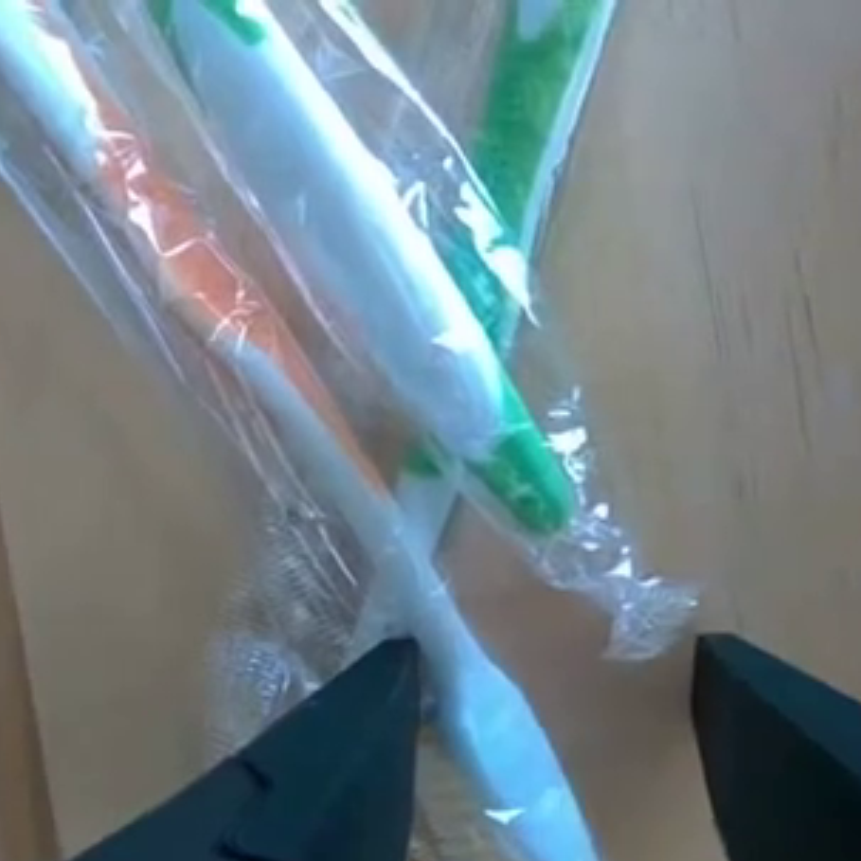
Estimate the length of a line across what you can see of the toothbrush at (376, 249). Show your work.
Physical size: about 1.5 cm
Endpoints: (312, 291), (417, 224)
Apparent size = sqrt((417 - 312)^2 + (291 - 224)^2) = 125 px
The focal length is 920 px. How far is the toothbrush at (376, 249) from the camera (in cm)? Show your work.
Distance = focal length * physical size / apparent size = 920 * 1.5 / 125 = 11.0 cm
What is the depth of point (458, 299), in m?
0.10
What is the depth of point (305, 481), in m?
0.11
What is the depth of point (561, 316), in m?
0.11
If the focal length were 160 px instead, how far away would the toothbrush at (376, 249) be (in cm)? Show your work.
Distance = focal length * physical size / apparent size = 160 * 1.5 / 125 = 1.9 cm
